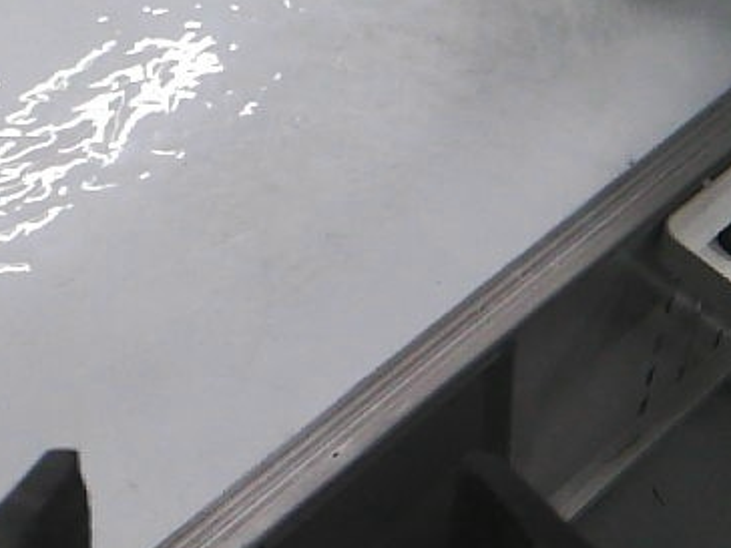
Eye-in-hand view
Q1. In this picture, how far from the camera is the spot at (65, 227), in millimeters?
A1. approximately 265 mm

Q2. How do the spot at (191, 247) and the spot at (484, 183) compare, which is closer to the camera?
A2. the spot at (191, 247)

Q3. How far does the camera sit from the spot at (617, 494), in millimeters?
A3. approximately 1168 mm

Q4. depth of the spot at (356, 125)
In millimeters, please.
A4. approximately 304 mm

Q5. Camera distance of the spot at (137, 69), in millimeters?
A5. approximately 270 mm

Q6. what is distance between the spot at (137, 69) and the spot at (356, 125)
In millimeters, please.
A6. approximately 70 mm

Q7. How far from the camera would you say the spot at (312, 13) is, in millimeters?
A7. approximately 294 mm

